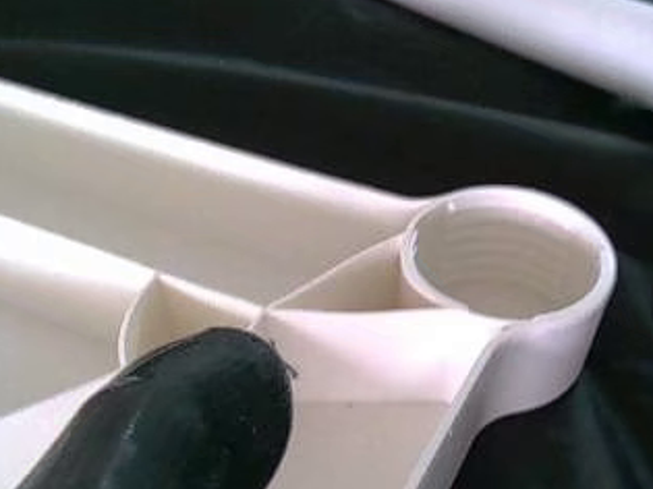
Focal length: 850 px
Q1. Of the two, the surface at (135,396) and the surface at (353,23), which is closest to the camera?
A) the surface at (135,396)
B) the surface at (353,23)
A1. A

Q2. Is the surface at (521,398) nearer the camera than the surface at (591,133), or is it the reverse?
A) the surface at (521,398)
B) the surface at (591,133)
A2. A

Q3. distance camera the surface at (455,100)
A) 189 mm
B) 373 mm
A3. B

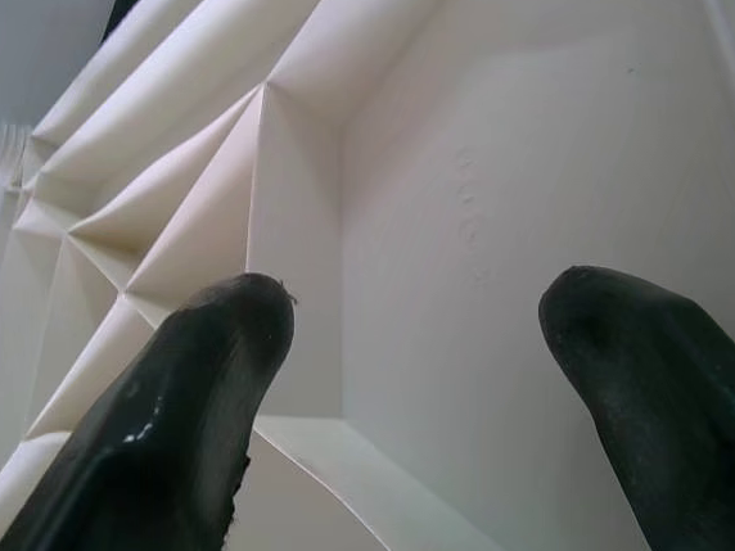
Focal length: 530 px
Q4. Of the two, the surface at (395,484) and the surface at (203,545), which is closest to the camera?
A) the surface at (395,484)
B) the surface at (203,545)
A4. B

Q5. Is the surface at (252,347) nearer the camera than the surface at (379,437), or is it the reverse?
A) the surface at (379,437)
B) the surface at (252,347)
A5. B

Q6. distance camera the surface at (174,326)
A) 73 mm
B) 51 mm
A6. A

